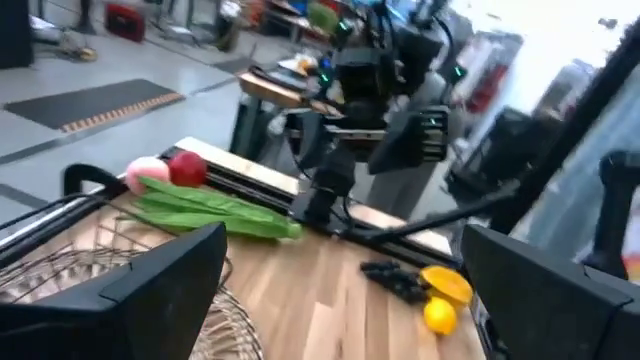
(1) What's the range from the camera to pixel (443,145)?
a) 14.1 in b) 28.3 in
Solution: a
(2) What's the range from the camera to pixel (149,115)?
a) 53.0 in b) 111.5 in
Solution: b
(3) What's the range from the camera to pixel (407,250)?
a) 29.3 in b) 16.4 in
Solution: a
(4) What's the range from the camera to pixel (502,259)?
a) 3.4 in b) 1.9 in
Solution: a
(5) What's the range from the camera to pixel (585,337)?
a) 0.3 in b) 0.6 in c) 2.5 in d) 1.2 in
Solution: c
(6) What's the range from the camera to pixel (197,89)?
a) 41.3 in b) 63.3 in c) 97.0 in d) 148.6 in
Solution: d
